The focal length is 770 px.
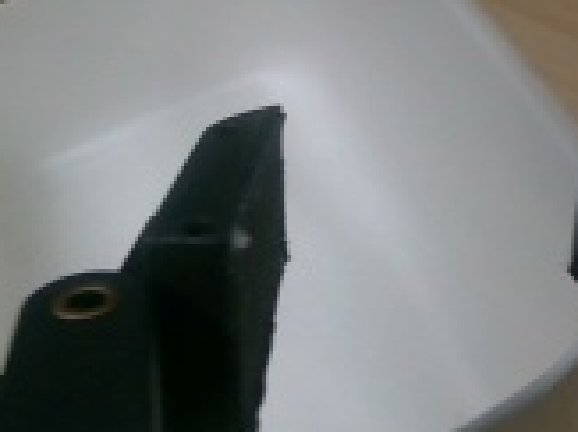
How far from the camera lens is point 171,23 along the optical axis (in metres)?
0.334

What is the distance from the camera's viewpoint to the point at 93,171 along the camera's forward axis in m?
0.349

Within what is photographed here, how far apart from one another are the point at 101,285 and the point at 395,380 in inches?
8.23

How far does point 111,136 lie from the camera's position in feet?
1.166

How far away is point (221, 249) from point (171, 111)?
29.1cm

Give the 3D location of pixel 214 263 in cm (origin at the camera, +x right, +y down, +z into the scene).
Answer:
(-0.7, 0.4, 7.2)

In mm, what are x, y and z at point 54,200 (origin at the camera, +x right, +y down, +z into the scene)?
(-100, -8, 342)

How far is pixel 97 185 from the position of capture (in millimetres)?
344

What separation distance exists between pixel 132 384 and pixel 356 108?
25.6 centimetres

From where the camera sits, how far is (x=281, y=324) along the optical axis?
292mm

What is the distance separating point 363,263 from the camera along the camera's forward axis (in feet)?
0.977

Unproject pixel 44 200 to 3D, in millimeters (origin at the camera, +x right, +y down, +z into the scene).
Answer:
(-104, -8, 342)

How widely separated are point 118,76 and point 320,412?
0.171 meters

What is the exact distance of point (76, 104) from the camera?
1.129 feet

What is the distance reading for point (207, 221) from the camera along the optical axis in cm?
7.5

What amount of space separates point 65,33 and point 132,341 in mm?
284

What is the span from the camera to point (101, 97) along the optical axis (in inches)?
13.65
